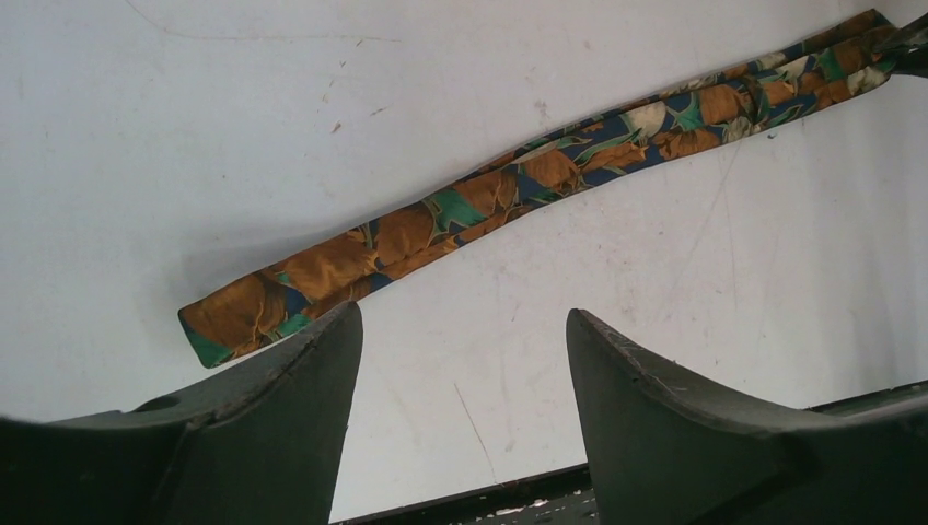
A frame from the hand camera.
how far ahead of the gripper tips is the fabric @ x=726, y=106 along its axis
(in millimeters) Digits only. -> 269
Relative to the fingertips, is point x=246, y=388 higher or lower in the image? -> lower
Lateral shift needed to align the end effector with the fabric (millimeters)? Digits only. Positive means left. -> -221
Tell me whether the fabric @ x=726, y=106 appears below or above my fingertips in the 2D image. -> above
